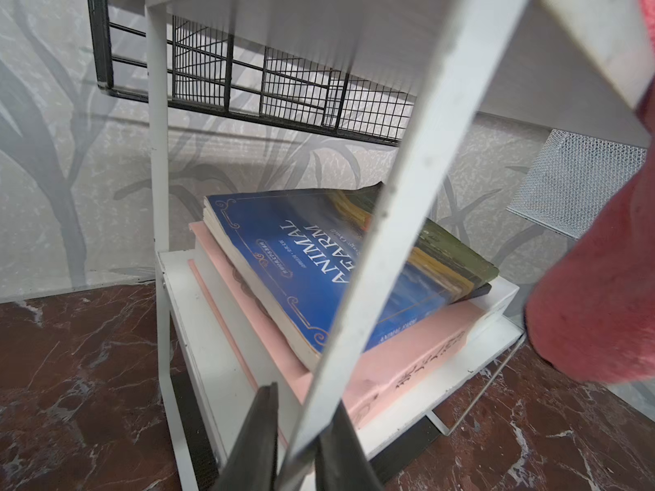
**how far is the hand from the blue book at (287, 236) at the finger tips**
0.112 m

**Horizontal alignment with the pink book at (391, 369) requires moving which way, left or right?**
Right

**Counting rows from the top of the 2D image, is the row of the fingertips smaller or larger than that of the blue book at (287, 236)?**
Larger

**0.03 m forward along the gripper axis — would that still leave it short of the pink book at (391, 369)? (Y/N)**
Y

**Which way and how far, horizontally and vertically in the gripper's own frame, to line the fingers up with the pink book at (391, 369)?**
Right 0.051 m, down 0.034 m

